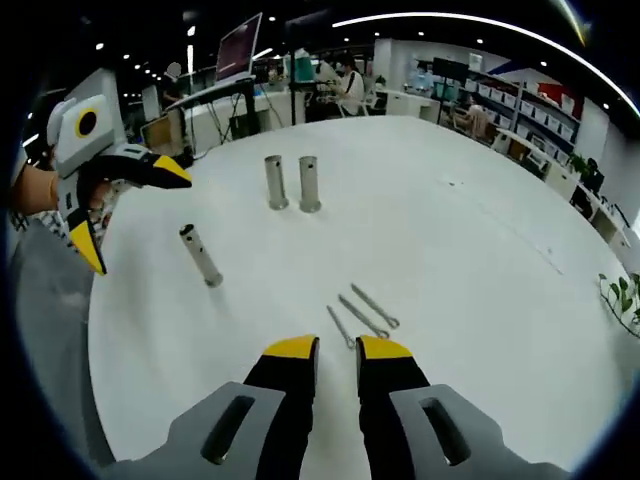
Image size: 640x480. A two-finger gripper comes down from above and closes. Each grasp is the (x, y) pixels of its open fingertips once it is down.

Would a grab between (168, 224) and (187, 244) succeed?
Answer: No

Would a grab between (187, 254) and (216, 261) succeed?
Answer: Yes

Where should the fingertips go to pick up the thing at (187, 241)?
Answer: [[184, 268], [218, 246]]

